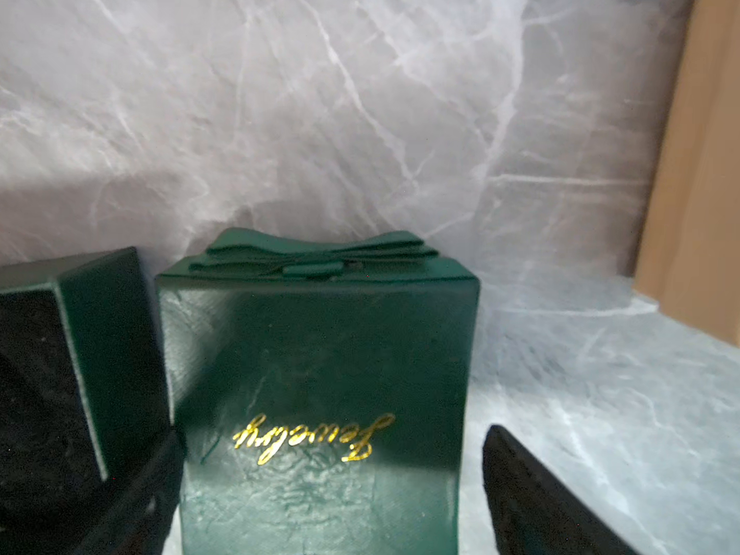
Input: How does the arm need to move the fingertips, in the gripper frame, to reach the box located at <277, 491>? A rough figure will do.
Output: 15 mm to the left, 7 mm down and 7 mm back, relative to the hand.
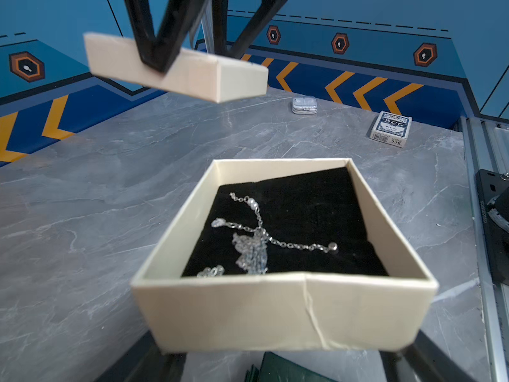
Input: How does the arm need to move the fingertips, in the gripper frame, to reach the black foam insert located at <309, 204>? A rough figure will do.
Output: 13 mm to the right, 28 mm up and 37 mm forward, relative to the hand.
